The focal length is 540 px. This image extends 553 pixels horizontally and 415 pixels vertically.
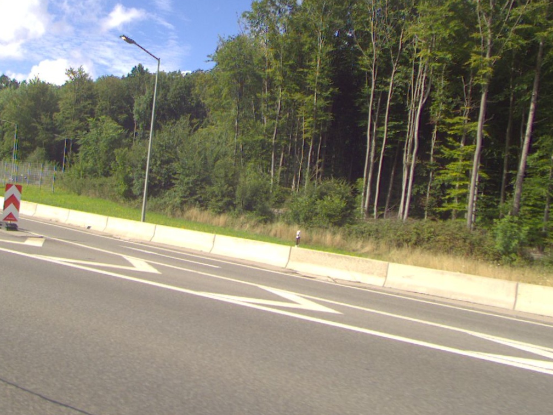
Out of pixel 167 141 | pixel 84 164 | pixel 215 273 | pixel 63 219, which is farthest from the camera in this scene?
pixel 84 164

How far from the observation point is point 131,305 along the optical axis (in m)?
7.89

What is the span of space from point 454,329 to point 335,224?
25.5m

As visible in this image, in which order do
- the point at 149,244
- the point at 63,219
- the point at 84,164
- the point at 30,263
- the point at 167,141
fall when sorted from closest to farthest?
1. the point at 30,263
2. the point at 149,244
3. the point at 63,219
4. the point at 167,141
5. the point at 84,164

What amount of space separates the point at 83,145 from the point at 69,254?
4992 cm

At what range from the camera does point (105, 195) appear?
47.1 m

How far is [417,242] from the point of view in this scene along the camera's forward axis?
3267 cm

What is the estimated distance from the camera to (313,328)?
8.20 metres

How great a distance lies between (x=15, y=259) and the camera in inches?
434

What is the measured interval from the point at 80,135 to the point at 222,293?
54.5 metres

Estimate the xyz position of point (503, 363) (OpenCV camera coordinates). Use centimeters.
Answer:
(301, 203, 772)

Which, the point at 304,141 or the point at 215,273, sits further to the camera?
the point at 304,141

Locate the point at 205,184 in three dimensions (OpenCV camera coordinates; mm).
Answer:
(-5576, -1723, 42109)

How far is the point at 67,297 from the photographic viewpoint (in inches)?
303

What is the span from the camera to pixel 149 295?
9.02 metres

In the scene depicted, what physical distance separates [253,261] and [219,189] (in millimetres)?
20611

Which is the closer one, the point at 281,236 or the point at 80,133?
the point at 281,236

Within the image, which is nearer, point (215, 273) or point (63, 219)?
point (215, 273)

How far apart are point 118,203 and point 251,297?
123ft

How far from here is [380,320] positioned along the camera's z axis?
9.94 meters

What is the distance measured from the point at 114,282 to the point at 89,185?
1611 inches

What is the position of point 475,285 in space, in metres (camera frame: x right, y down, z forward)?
(5.44, 2.07, 15.79)

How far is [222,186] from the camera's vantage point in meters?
40.3
